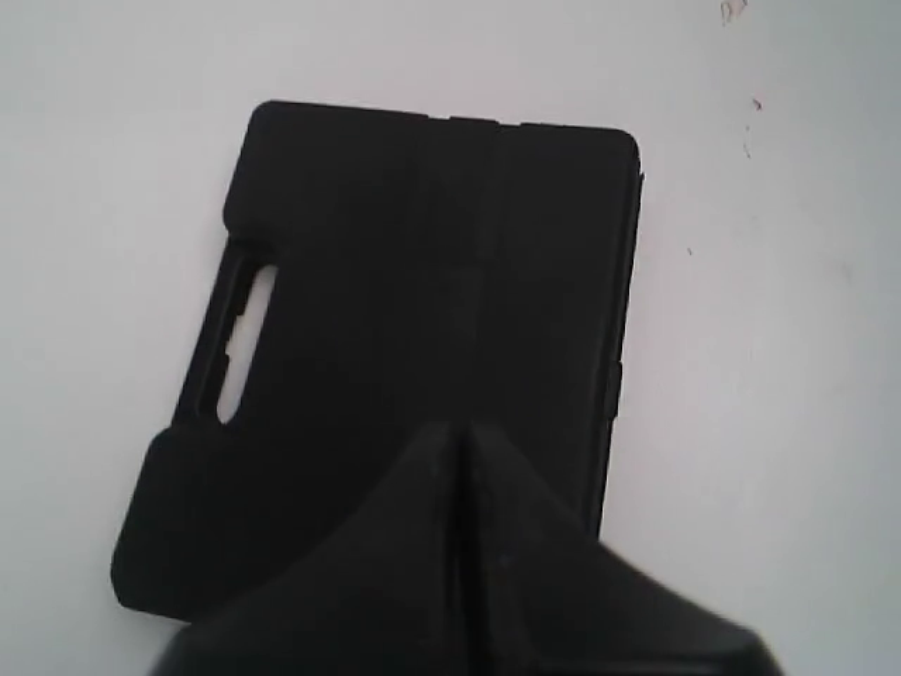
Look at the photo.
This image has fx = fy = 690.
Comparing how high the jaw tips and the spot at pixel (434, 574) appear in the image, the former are higher.
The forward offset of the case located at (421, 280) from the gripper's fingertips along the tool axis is 226 mm.
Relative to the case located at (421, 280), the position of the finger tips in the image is lower.
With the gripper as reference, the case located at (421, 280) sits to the left.
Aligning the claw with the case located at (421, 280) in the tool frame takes 13 mm left and 33 mm down.
